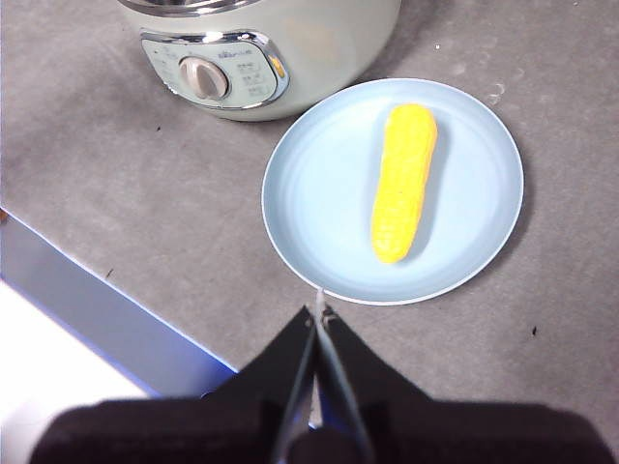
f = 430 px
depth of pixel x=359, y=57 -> Depth: 0.37 metres.
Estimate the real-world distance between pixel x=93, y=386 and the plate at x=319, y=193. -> I'd say 0.24 metres.
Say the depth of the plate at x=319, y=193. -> The camera is 0.37 metres from the plate at x=319, y=193.
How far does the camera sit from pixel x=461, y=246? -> Roughly 0.32 metres from the viewpoint.
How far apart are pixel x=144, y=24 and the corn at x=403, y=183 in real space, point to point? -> About 0.23 metres, straight-line.
